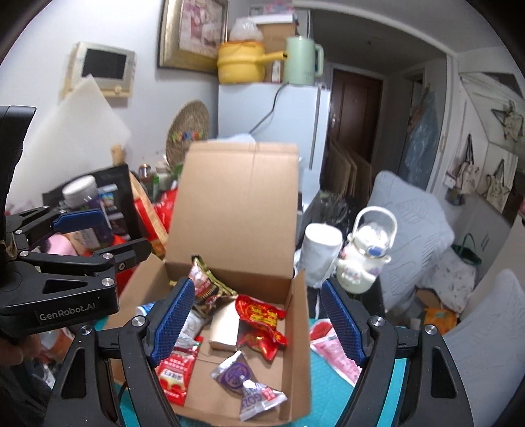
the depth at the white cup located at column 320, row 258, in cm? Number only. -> 38.2
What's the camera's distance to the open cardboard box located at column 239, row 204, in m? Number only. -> 0.356
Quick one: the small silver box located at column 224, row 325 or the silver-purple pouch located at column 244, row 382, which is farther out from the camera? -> small silver box
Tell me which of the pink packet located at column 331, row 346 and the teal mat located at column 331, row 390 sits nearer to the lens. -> teal mat
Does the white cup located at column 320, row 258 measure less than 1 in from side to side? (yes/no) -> No.
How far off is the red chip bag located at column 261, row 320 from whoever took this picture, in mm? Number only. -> 302
